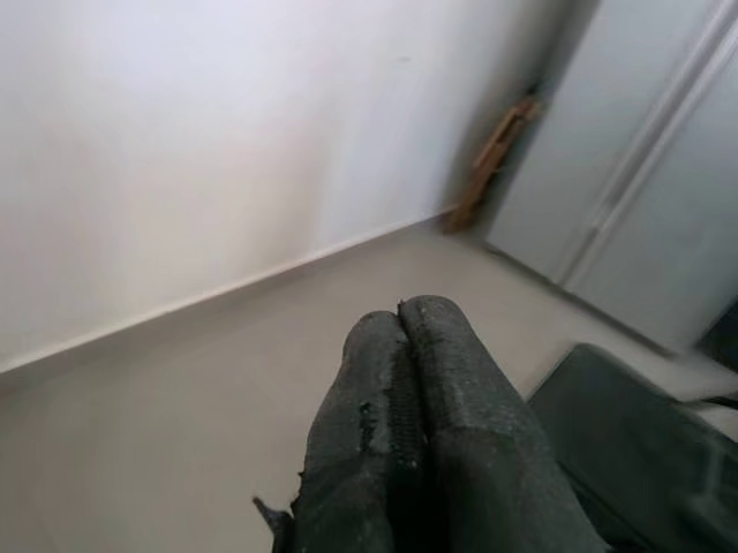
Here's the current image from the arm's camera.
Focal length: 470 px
**Question:** From the camera, how far is pixel (37,426)? (Unit: m)
**Answer:** Around 0.855 meters.

**Question:** How far away from the viewer does pixel (88,433) sit? (Unit: m)
**Answer:** Around 0.871 meters.

**Question:** Which is at less depth: pixel (709,524) or pixel (67,486)?
**Answer:** Pixel (709,524).

**Question:** How far does pixel (37,426) sit from pixel (73,322)? (Unit: m)
**Answer:** Around 0.196 meters.

